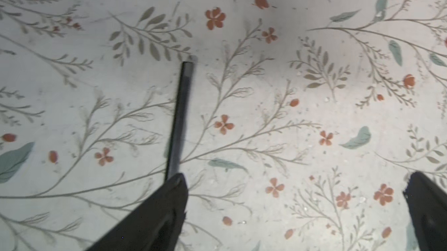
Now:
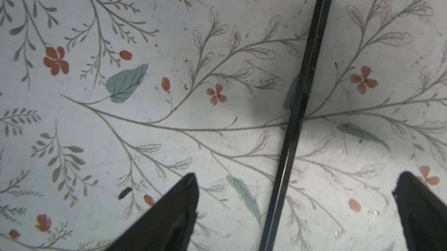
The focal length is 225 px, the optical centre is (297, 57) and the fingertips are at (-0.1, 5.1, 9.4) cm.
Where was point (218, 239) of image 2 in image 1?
out of view
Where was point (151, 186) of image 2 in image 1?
out of view
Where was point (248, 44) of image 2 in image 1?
[130, 111]
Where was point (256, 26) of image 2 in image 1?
[136, 96]
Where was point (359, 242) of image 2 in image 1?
[234, 249]
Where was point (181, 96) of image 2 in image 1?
[69, 164]
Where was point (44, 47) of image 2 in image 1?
out of view
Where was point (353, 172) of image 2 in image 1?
[223, 195]
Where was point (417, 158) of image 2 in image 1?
[267, 173]
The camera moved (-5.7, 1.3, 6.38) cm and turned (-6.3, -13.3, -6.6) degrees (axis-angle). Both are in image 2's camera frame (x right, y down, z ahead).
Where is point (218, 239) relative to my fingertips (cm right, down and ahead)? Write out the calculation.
In image 1: out of view, so can't triangulate
Depth: about 14.1 cm
Right of the camera: about -5.0 cm
Down from the camera: about 10.7 cm
Offset = (right, down, depth) - fingertips = (-5.0, 10.7, 14.1) - (-0.1, 5.1, 9.4) = (-4.9, 5.6, 4.7) cm
Between the fingers? no
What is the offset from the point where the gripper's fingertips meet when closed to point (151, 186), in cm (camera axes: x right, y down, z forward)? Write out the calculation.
In image 1: out of view, so can't triangulate
Depth: about 14.4 cm
Right of the camera: about -9.4 cm
Down from the camera: about 7.7 cm
Offset = (right, down, depth) - fingertips = (-9.4, 7.7, 14.4) - (-0.1, 5.1, 9.4) = (-9.3, 2.6, 5.0) cm
Between the fingers? no
